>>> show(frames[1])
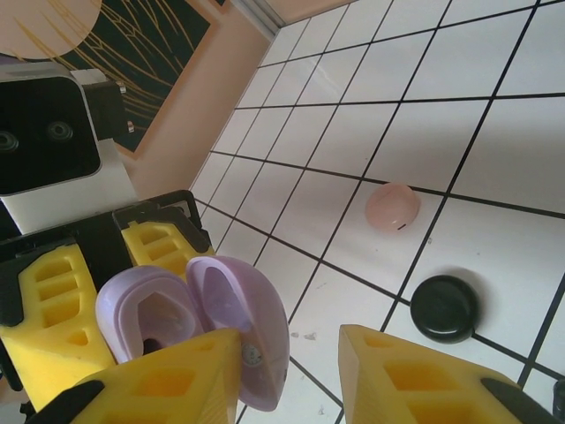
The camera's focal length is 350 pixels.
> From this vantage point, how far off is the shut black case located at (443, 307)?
0.247 m.
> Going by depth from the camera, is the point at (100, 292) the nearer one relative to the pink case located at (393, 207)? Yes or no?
Yes.
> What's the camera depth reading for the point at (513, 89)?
0.301 m.
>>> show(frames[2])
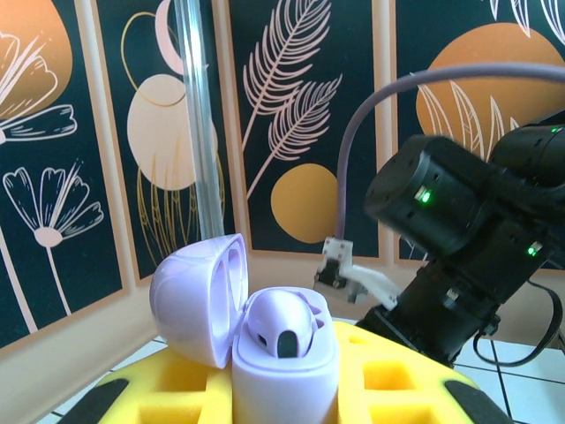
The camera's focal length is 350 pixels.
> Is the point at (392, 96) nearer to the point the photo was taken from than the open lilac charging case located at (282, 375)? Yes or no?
No.
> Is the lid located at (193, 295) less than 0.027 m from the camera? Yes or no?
No.
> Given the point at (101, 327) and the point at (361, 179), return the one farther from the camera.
The point at (361, 179).
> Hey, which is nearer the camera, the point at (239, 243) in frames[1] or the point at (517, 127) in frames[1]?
The point at (517, 127) in frames[1].
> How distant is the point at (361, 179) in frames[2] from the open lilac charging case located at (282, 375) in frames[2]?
0.693 m.
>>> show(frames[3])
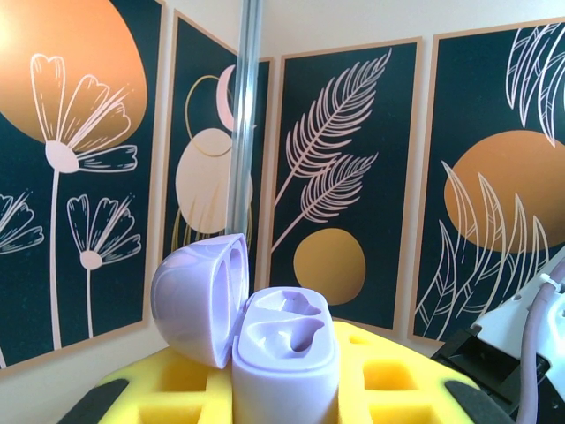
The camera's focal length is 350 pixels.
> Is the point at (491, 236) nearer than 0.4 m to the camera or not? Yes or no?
No.
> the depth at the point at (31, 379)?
0.507 m.
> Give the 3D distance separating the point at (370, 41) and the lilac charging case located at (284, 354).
0.833 m.
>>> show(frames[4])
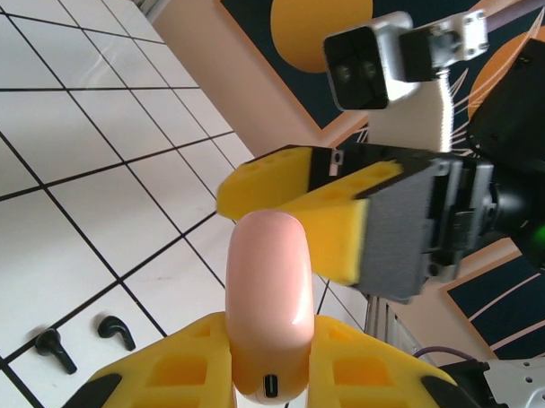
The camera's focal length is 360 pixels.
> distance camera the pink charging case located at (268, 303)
0.073 m.
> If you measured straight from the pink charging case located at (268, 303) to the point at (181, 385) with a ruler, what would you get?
0.023 m.
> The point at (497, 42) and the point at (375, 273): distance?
0.585 m.
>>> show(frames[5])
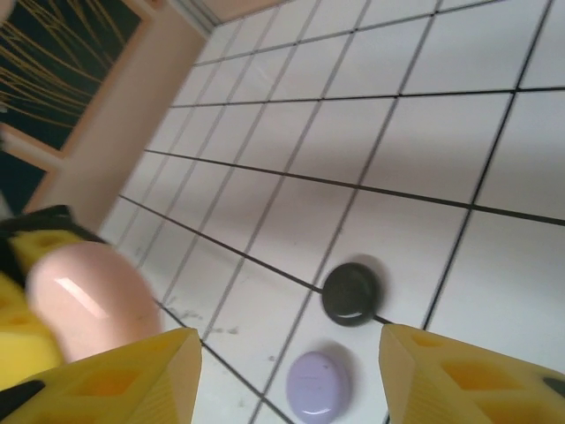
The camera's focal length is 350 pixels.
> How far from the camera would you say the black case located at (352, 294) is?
0.258 m.
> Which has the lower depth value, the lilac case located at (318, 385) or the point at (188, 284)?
The lilac case located at (318, 385).
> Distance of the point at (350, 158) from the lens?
0.341 m.
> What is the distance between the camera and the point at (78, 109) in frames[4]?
0.370 m.
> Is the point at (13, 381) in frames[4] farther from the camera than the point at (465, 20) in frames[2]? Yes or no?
No.
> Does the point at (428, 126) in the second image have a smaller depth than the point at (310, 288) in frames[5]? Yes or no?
No.
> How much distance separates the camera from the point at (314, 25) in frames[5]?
0.484 m.
